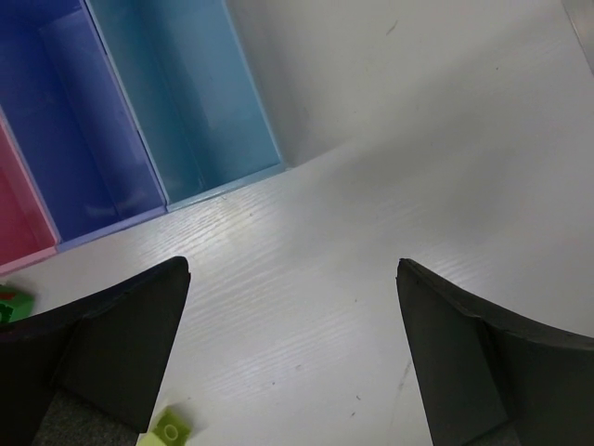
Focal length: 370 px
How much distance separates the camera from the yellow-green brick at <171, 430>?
The depth of the yellow-green brick at <171, 430> is 30.2 centimetres.

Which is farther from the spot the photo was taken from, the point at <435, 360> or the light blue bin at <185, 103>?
Of the pair the point at <435, 360> and the light blue bin at <185, 103>, the one farther out is the light blue bin at <185, 103>.

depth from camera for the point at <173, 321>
In camera coordinates, the point at <173, 321> has a depth of 13.3 centimetres.

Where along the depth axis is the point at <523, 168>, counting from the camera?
In this image, the depth of the point at <523, 168> is roughly 27.3 centimetres.

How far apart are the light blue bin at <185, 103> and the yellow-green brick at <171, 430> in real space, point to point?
The segment joining the light blue bin at <185, 103> and the yellow-green brick at <171, 430> has a length of 26.7 centimetres.

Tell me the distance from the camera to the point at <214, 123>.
The depth at the point at <214, 123> is 27.6 centimetres.

